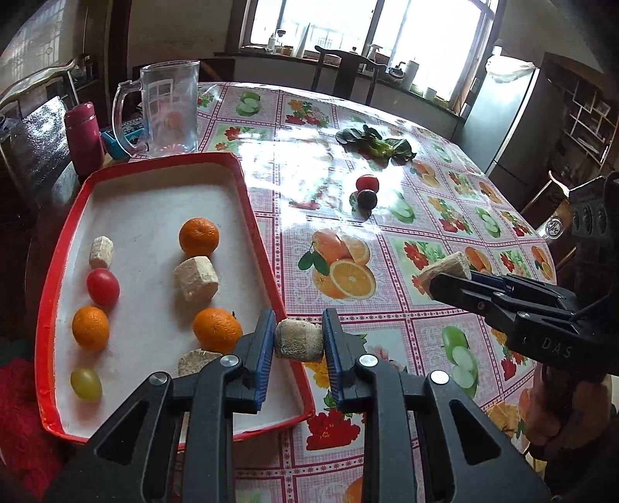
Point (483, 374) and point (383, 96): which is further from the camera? point (383, 96)
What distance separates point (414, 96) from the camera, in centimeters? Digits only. 129.5
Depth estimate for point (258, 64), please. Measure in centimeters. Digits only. 118.5
